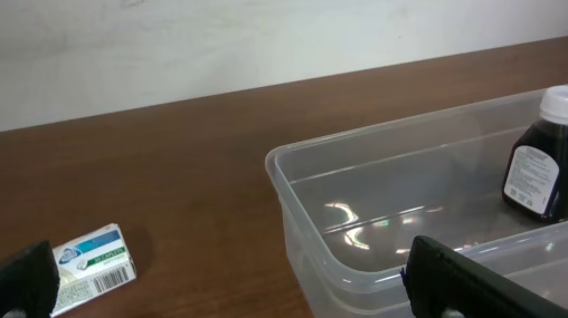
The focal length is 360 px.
Sweeping your eyes across from the left edge, would the dark bottle located at [548, 166] be seen after or before the midpoint?
after
Which direction, right or left, do you sweep the white cap located at [565, 108] to get it closer to the gripper, as the camera sees it?
left
